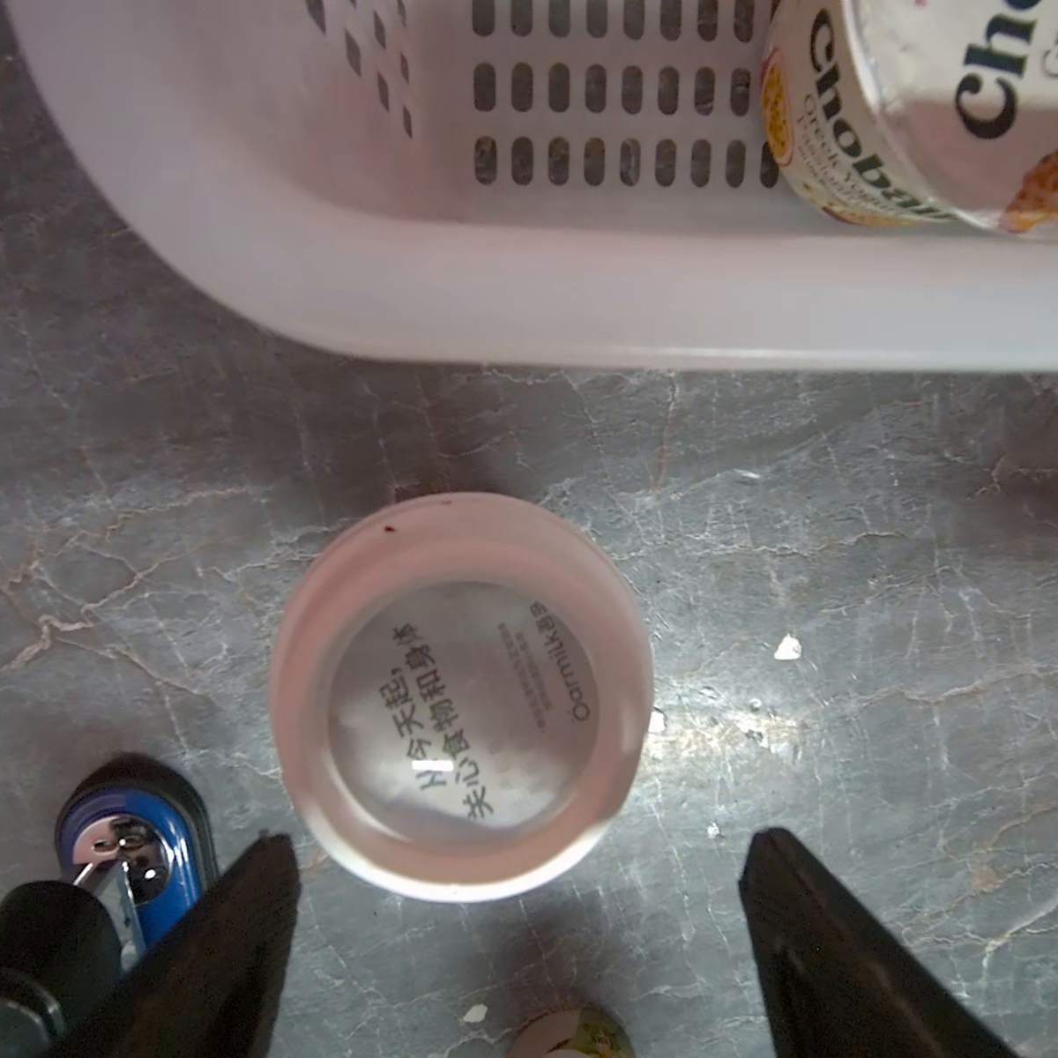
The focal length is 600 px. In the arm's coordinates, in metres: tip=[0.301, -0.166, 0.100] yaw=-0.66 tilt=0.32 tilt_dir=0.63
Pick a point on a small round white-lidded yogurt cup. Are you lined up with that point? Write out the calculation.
Small round white-lidded yogurt cup: pixel (460, 697)
Spot straight below the gripper: (514, 796)
Error right in the image ≈ -0.010 m
Error up in the image ≈ 0.016 m
Image right, in the arm's axes = (cos(yaw), sin(yaw)) = (cos(-0.66), sin(-0.66)) = (0.790, -0.613)
Image up, in the arm's axes = (-sin(yaw), cos(yaw)) = (0.613, 0.790)
Move = error right × image right + error up × image up = -0.010 × (0.790, -0.613) + 0.016 × (0.613, 0.790) = (0.002, 0.019) m
Target = tip + move = (0.301, -0.166) + (0.002, 0.019) = (0.303, -0.147) m
Length of the move = √(0.002² + 0.019²) = 0.019 m
Lined up (within 0.02 m)? 0.019 < 0.02, so yes
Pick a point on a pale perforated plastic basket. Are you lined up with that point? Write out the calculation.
Pale perforated plastic basket: pixel (597, 311)
Spot straight below the gripper: (514, 796)
Error right in the image ≈ 0.007 m
Error up in the image ≈ 0.076 m
Image right, in the arm's axes = (cos(yaw), sin(yaw)) = (cos(-0.66), sin(-0.66)) = (0.790, -0.613)
Image up, in the arm's axes = (-sin(yaw), cos(yaw)) = (0.613, 0.790)
Move = error right × image right + error up × image up = 0.007 × (0.790, -0.613) + 0.076 × (0.613, 0.790) = (0.052, 0.056) m
Target = tip + move = (0.301, -0.166) + (0.052, 0.056) = (0.353, -0.110) m
Length of the move = √(0.052² + 0.056²) = 0.076 m
Lined up (within 0.02 m)? 0.076 ≥ 0.02, so no
